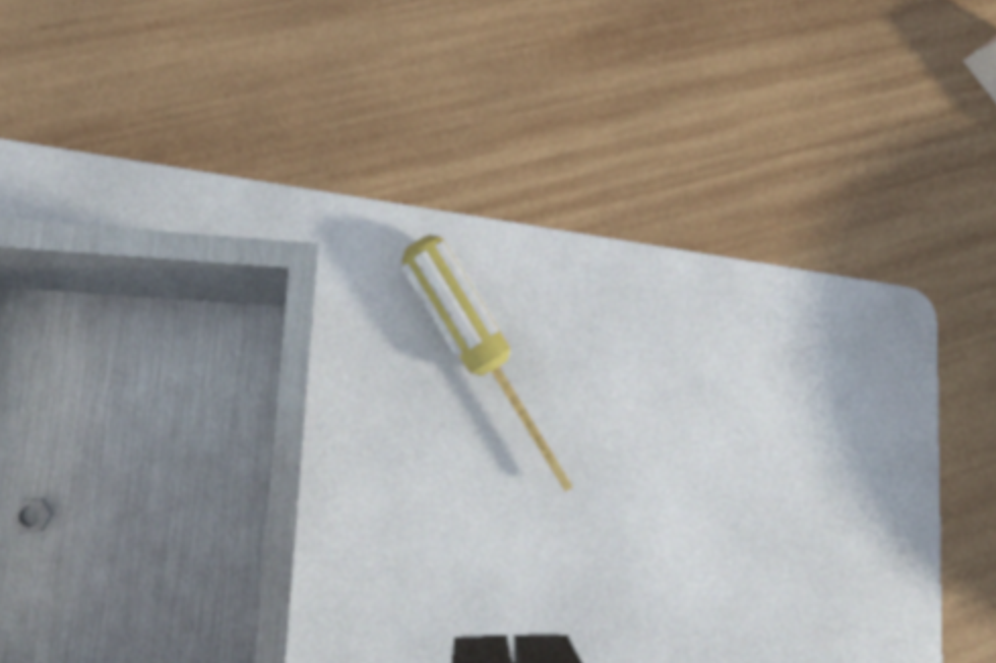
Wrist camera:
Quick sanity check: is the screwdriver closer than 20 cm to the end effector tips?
yep
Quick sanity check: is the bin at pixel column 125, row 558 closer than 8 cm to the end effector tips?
nope
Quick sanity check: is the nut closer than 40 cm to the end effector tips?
yep
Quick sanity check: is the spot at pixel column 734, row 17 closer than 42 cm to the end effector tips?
yep
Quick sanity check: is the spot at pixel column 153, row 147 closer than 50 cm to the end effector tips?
yep
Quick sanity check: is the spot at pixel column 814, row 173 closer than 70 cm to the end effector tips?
yep
